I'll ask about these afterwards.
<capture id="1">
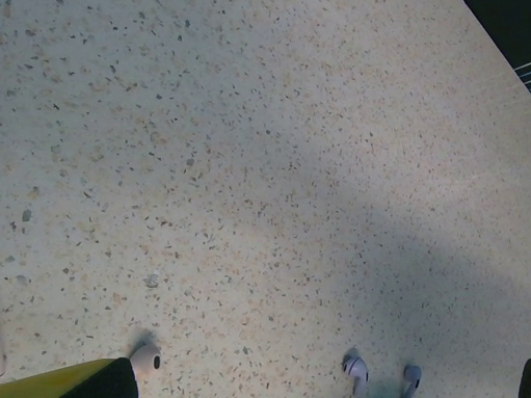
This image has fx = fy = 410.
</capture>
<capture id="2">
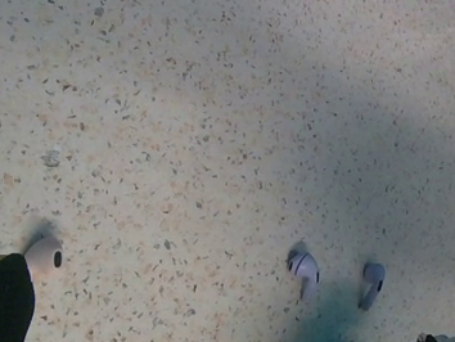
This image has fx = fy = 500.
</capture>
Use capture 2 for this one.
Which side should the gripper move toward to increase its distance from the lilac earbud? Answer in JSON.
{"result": "left"}
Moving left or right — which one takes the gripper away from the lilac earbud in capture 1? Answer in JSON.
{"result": "left"}
